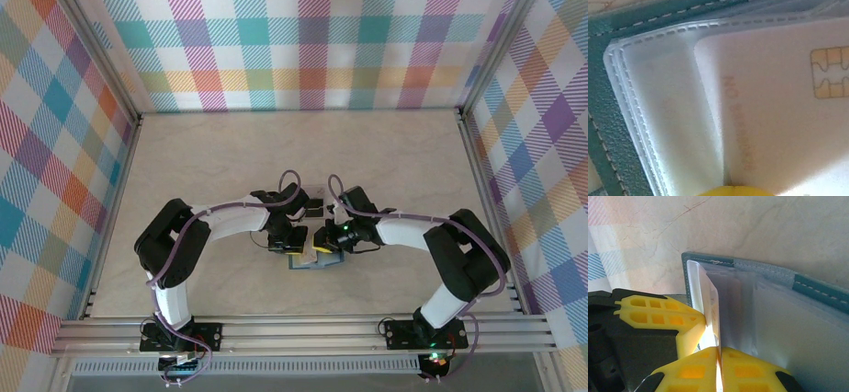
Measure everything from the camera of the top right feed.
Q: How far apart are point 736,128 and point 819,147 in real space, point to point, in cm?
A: 1.9 cm
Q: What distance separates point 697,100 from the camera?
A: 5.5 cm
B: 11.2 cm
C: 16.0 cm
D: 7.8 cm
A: D
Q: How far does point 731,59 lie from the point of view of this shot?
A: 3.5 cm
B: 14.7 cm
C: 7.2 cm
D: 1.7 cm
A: C
